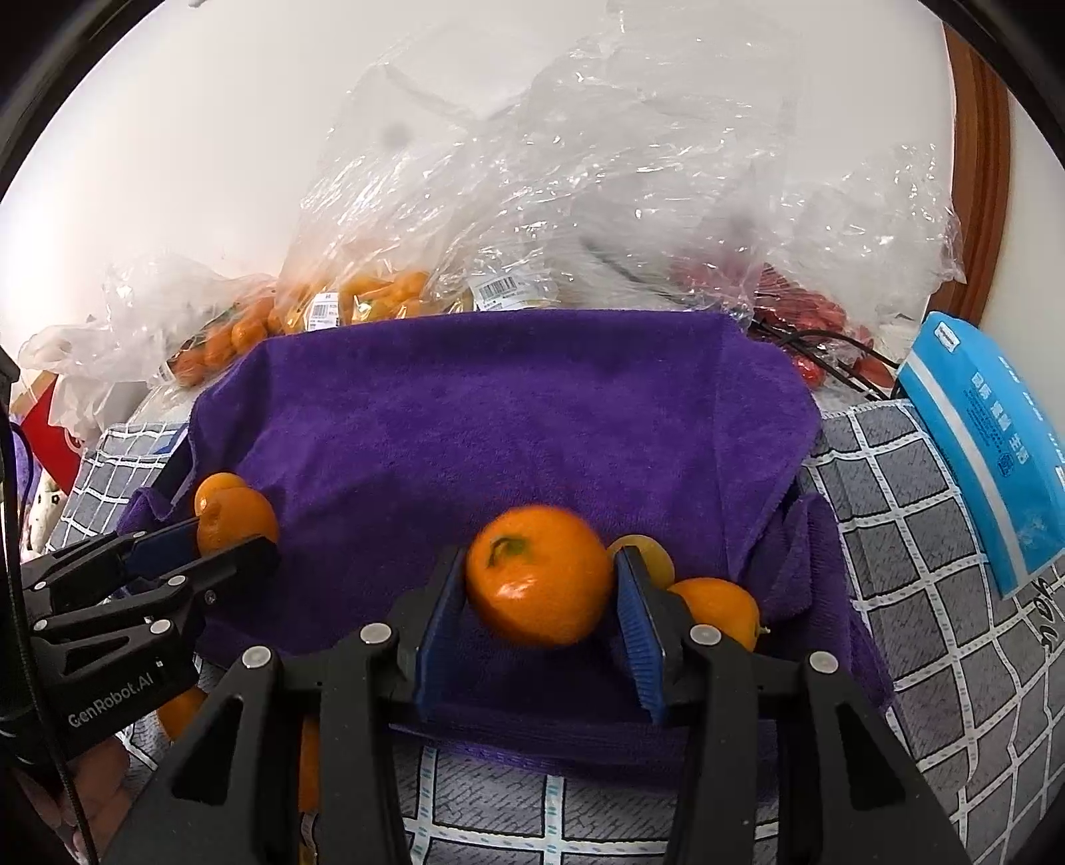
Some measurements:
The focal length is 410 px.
**Width across the oval fruit at pixel x=538, y=565, please.
A. 8.2 cm B. 4.0 cm**
B. 4.0 cm

**Along the viewing direction, how far away is the oval fruit at pixel x=538, y=565?
A. 10.3 cm B. 6.8 cm**
A. 10.3 cm

